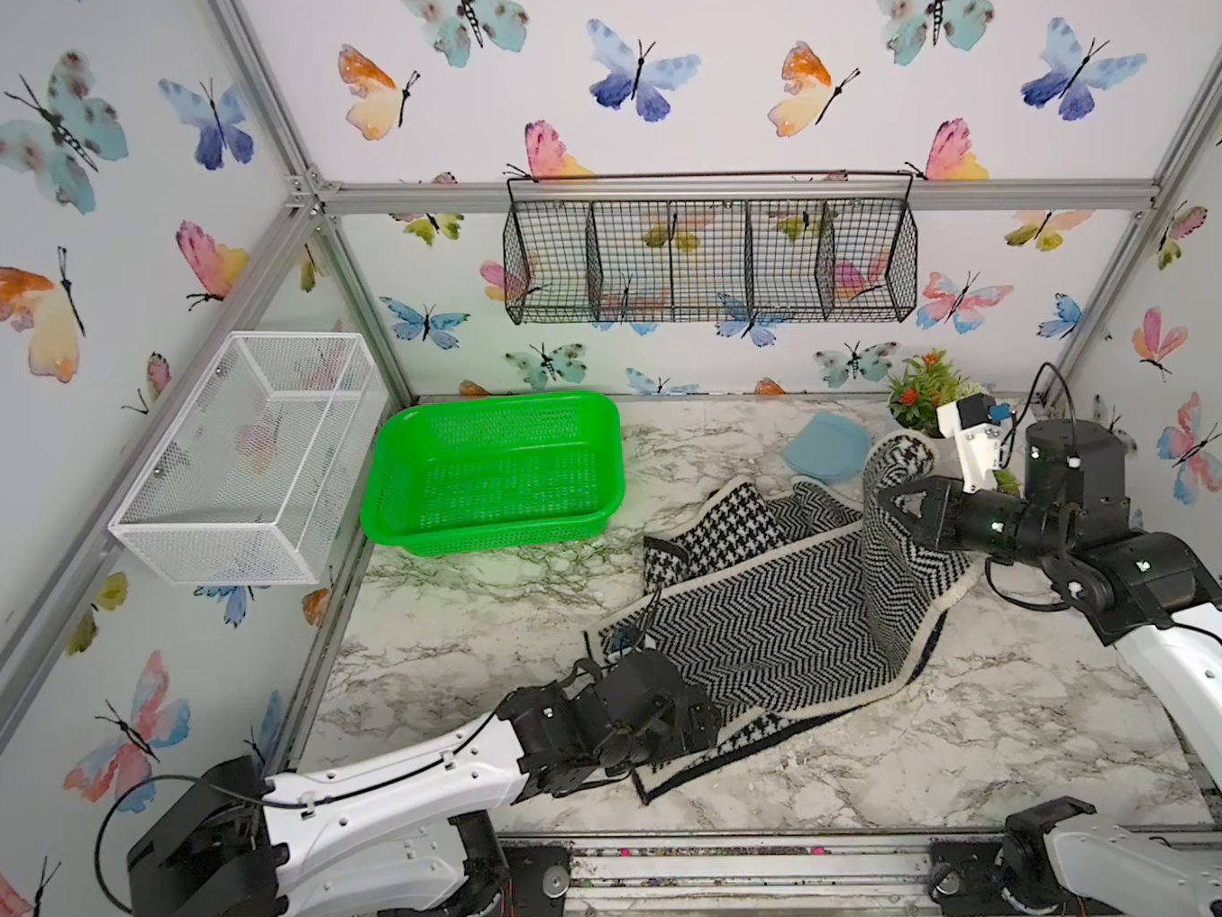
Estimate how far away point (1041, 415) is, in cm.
124.2
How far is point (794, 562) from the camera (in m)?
0.926
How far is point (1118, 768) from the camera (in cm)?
83.7
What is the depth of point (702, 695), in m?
0.730
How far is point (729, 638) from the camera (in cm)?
91.5
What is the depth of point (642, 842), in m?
0.783
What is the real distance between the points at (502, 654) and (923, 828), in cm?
57.4
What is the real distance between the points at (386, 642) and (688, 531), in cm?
45.3
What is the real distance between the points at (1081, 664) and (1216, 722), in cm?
52.9
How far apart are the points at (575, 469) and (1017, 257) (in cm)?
77.4
